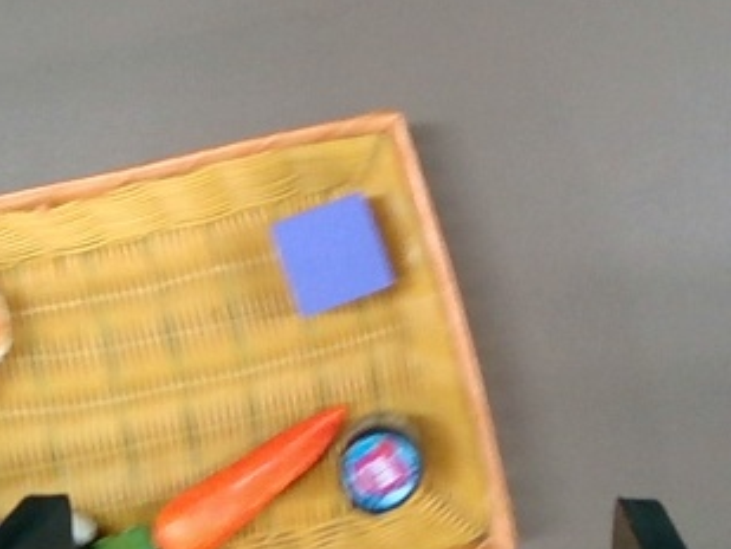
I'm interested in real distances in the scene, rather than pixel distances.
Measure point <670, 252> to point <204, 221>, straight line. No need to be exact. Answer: 32 centimetres
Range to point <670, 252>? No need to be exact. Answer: 63 centimetres
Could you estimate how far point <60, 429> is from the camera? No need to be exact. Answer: 63 centimetres
